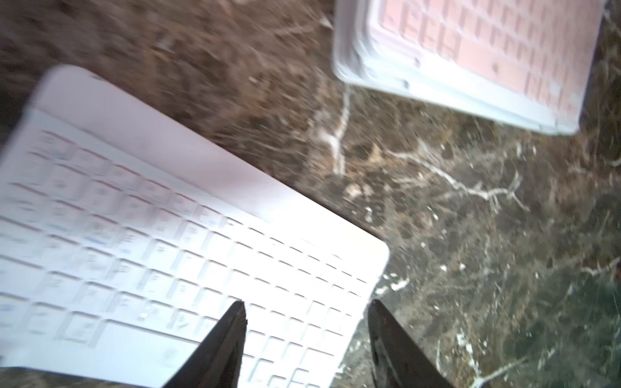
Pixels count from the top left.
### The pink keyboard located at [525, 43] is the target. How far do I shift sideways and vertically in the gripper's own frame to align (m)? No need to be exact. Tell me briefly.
The gripper should go 0.17 m right and 0.11 m up.

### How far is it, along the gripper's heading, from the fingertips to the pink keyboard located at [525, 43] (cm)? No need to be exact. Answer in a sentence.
Ignoring sideways offset, the pink keyboard located at [525, 43] is ahead of the fingertips along the tool axis by 14 cm.

